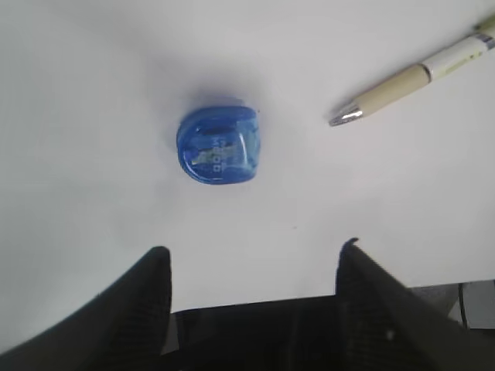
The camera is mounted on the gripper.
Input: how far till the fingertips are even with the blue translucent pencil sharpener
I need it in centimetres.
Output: 6.5 cm
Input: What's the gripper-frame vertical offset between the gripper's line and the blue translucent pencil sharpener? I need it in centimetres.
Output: 2.6 cm up
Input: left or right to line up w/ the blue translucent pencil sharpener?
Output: left
